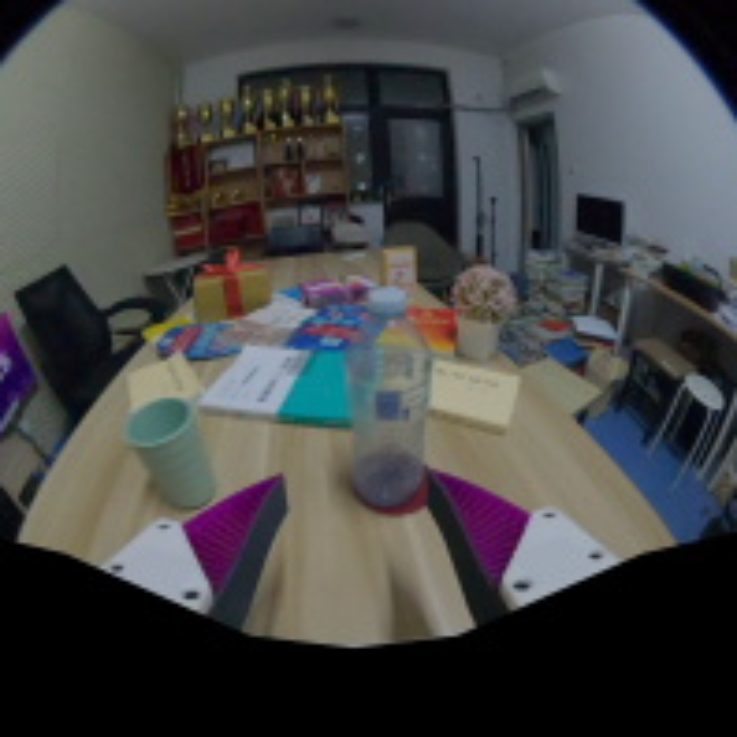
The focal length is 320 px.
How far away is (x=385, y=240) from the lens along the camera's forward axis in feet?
9.07

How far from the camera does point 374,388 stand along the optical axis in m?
0.24

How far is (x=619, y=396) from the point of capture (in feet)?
5.28

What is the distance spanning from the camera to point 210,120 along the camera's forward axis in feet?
7.35

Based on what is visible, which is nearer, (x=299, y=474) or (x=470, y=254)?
(x=299, y=474)

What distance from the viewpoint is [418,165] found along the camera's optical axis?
3.06 metres

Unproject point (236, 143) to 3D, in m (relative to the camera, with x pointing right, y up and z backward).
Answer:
(-1.295, 2.219, -2.443)

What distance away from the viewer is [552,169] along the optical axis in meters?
2.69

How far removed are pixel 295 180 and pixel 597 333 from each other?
289.2 cm

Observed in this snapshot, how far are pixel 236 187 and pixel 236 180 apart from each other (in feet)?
0.26

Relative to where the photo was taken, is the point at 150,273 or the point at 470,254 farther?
the point at 470,254

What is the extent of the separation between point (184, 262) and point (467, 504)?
2.81 metres

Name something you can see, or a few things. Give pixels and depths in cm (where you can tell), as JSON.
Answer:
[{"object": "pale green cup", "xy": [173, 448], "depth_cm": 25.5}, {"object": "black chair", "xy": [80, 325], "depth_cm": 104.0}, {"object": "shelf", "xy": [266, 161], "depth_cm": 258.0}, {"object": "wooden table", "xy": [329, 589], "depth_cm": 23.2}, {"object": "clear plastic bottle", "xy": [392, 392]}, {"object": "notepad", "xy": [478, 392], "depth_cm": 47.1}]

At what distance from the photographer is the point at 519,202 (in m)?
3.40

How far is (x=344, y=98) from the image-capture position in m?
2.54

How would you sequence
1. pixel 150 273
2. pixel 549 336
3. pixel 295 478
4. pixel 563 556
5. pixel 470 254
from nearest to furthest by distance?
pixel 563 556 → pixel 295 478 → pixel 549 336 → pixel 150 273 → pixel 470 254

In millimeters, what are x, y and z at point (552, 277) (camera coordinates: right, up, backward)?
(1367, 651, -2051)

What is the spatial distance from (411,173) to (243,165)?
1.79 m
